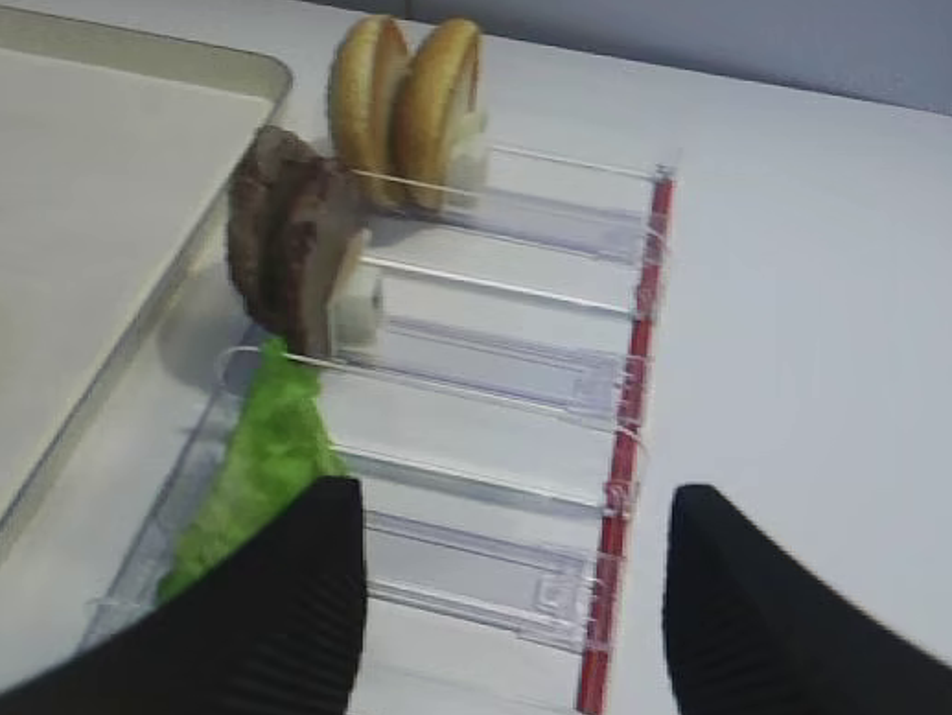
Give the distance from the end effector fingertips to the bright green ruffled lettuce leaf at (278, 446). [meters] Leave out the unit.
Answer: 0.192
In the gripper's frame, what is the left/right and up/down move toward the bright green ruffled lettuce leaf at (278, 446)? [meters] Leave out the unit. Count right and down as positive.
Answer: (-0.080, 0.073)
